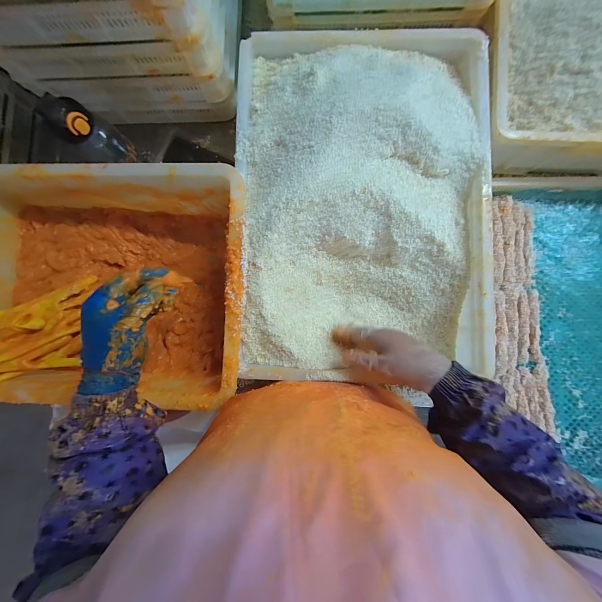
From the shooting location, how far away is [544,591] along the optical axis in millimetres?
171

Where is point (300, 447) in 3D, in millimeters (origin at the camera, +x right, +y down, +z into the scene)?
(-1, 133, 243)

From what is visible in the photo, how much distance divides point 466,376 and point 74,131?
74.0cm

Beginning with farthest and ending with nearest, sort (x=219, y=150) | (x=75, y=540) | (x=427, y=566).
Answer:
(x=219, y=150) → (x=75, y=540) → (x=427, y=566)

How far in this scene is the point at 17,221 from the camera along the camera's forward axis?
58.4 cm

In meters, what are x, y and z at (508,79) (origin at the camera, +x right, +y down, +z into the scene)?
(0.374, -0.398, 0.482)

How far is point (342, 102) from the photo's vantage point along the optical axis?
41.3cm

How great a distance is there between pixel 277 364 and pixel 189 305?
0.23 meters

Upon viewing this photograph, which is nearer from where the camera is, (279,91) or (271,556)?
(271,556)

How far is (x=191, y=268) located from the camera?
580 mm

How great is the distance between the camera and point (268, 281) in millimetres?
445

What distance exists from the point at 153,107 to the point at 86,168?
0.24m

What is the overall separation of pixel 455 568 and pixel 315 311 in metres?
0.36

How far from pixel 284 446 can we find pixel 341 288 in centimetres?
32.5

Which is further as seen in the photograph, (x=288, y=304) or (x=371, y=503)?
(x=288, y=304)

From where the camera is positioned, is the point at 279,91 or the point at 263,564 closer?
the point at 263,564

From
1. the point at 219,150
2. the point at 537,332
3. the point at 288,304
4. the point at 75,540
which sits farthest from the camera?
the point at 219,150

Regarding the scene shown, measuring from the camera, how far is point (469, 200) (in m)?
0.47

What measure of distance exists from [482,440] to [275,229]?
1.286 feet

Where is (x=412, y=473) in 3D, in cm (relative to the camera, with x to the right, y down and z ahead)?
(9.1, 14.1, 22.0)

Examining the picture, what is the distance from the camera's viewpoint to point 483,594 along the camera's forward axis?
0.520 feet

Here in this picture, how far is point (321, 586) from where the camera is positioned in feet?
0.50

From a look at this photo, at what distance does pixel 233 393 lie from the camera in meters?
0.41
